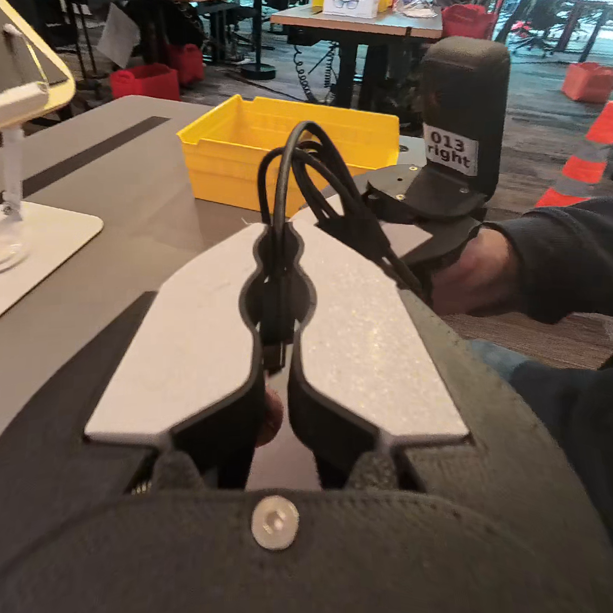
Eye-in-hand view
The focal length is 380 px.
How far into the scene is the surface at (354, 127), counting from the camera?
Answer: 61.0 centimetres.
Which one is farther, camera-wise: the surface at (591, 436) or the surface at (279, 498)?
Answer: The surface at (591, 436).
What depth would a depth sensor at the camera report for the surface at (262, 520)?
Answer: 5.5 centimetres.
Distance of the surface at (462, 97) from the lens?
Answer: 20.4 centimetres.
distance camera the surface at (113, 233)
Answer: 47.9 centimetres.
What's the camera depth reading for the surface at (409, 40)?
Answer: 156.7 centimetres.
